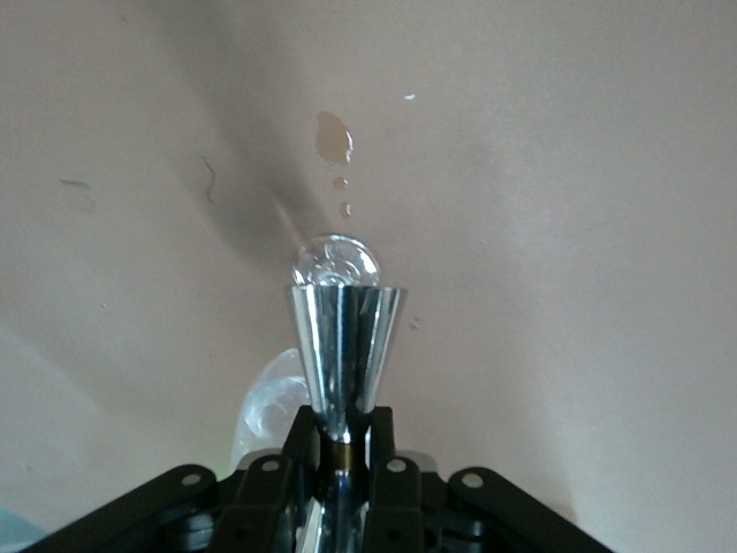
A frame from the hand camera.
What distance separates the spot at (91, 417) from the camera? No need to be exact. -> 50 centimetres.
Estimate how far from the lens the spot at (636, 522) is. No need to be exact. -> 59 centimetres.
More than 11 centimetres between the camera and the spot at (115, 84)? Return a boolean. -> True
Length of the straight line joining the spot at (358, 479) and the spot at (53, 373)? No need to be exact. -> 46 centimetres.
